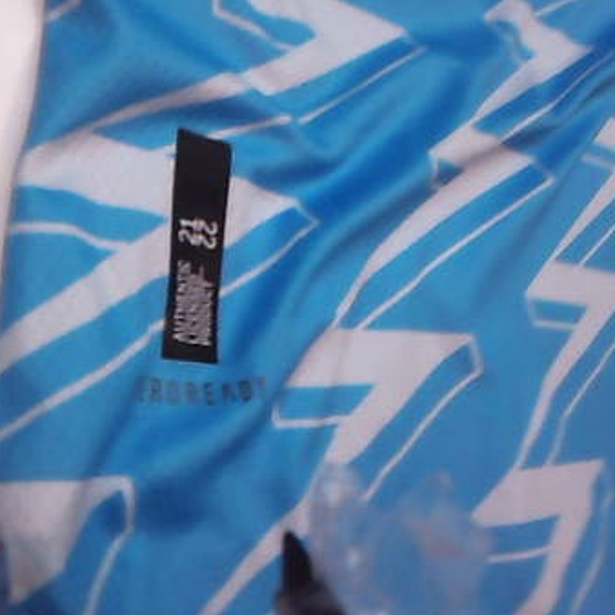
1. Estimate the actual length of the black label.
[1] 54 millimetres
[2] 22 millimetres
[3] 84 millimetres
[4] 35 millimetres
[1] 54 millimetres
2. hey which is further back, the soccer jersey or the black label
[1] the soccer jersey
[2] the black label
[1] the soccer jersey
